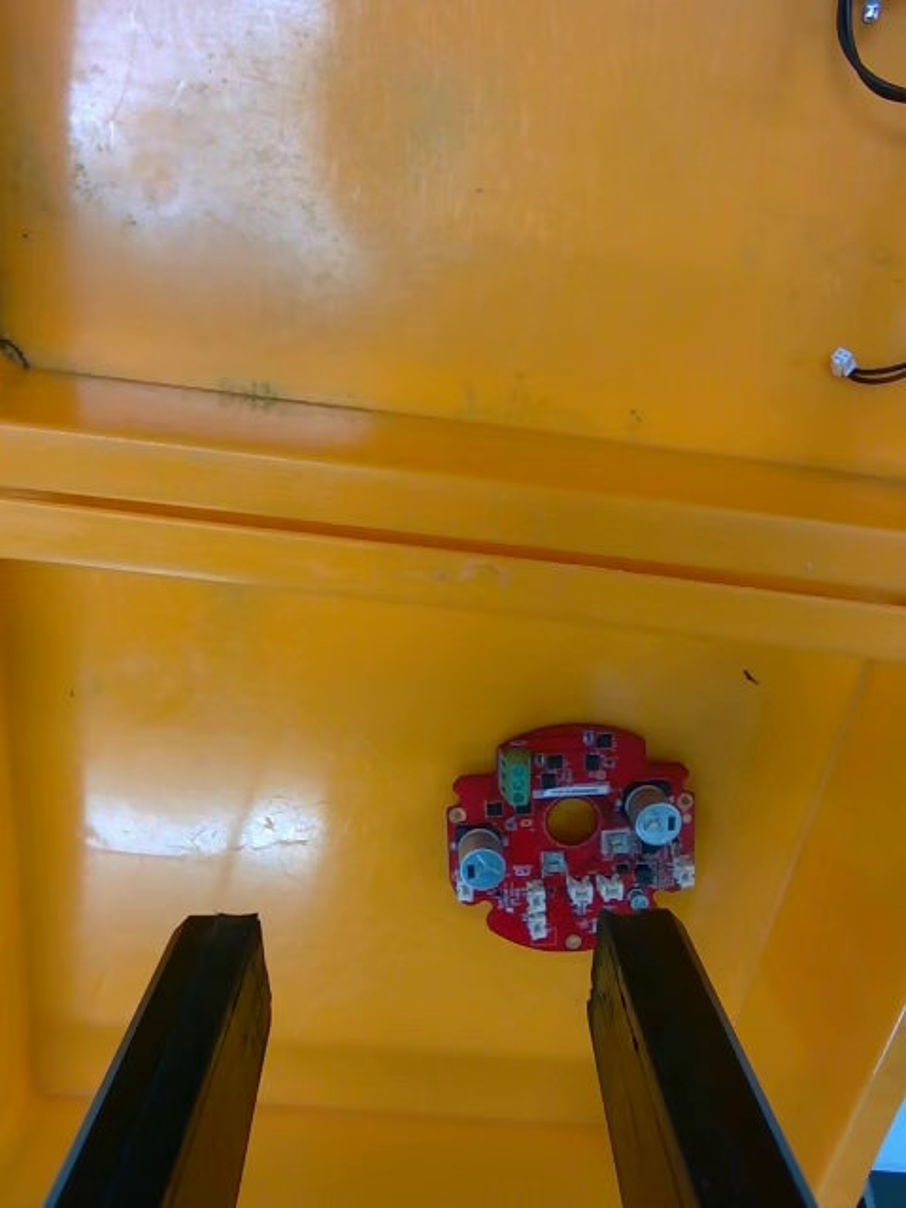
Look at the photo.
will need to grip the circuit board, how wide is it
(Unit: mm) 91 millimeters
